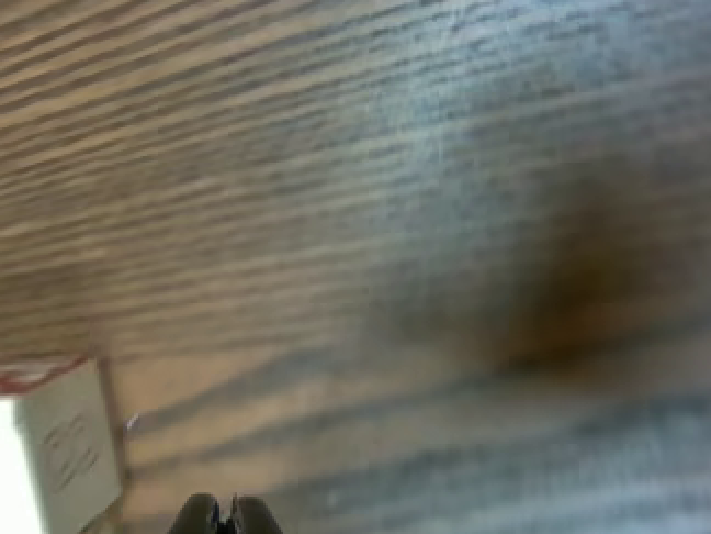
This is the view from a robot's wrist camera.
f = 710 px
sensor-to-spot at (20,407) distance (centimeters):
11.5
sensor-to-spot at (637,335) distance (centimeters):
11.8
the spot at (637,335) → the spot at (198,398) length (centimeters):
7.8
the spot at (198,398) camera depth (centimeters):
13.8
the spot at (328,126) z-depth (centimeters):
12.4
